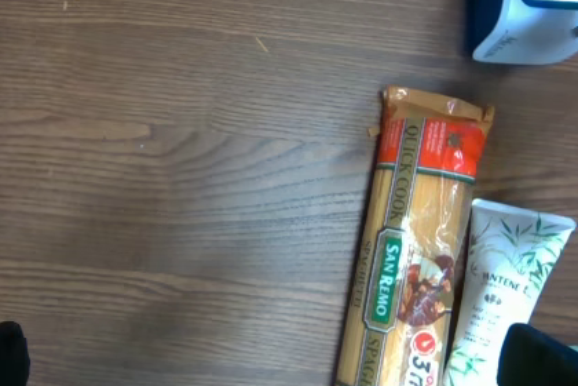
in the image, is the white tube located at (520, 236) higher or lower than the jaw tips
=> higher
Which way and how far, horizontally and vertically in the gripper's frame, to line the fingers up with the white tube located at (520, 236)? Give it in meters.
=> 0.213 m to the right, 0.120 m down
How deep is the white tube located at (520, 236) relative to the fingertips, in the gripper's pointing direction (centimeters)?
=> 23.7 cm
